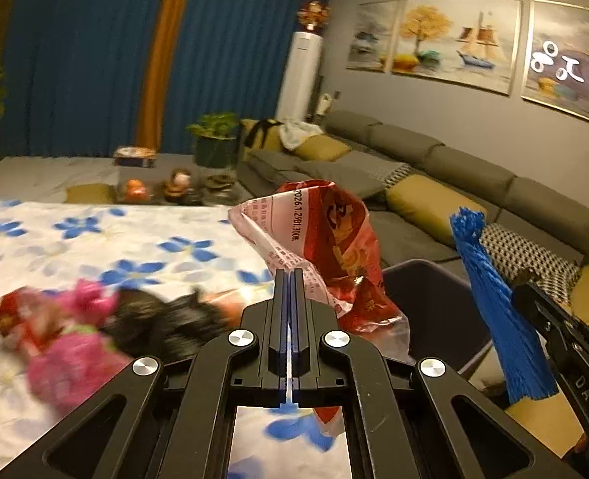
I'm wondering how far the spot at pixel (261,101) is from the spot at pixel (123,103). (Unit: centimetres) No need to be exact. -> 155
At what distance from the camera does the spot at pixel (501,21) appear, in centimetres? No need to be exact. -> 135
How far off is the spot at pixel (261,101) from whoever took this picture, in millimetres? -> 3227
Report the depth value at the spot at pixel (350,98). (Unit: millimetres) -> 2831
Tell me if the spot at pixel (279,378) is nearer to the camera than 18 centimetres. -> Yes.
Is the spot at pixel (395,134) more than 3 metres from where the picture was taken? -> No.
